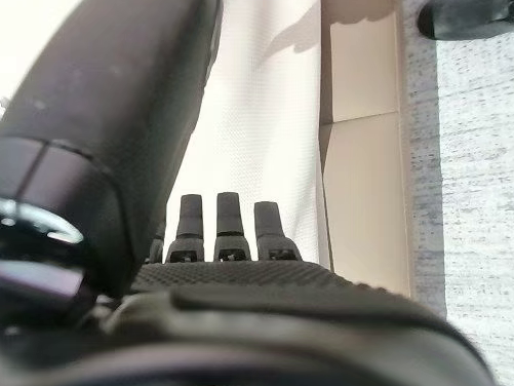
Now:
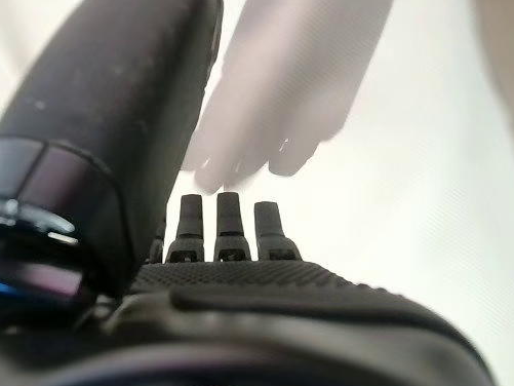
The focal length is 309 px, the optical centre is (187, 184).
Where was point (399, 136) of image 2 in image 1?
[224, 87]
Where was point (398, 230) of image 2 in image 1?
[211, 162]
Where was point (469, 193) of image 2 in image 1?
[270, 144]
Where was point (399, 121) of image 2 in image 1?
[226, 75]
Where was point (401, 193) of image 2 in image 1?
[218, 133]
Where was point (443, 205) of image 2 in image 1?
[248, 149]
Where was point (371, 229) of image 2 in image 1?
[192, 157]
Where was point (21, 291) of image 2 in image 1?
on the gripper
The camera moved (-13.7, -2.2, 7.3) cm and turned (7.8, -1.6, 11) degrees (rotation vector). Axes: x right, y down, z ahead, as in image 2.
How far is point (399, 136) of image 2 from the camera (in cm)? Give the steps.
Match in image 1: (224, 87)
Lens distortion: small
Corrected for the turn = (224, 87) rotated by (-7.8, 1.6, -11) degrees = (217, 125)
Disparity in x = 217 − 399 = -182 px
Pixels from centre = 217 − 187 = 30 px
Depth = (focal length × move right − pixels from centre × move ahead) ÷ disparity = (309 × (-13.7) − 30 × 7.3) ÷ (-182) = (-4233.3 − 219) ÷ (-182) = -4452.3 ÷ (-182) = 24.5 cm
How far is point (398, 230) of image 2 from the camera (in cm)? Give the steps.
Match in image 1: (211, 162)
Lens distortion: small
Corrected for the turn = (211, 162) rotated by (-7.8, 1.6, -11) degrees = (219, 199)
Disparity in x = 219 − 398 = -179 px
Pixels from centre = 219 − 187 = 32 px
Depth = (focal length × move right − pixels from centre × move ahead) ÷ disparity = (309 × (-13.7) − 32 × 7.3) ÷ (-179) = (-4233.3 − 233.6) ÷ (-179) = -4466.9 ÷ (-179) = 25.0 cm
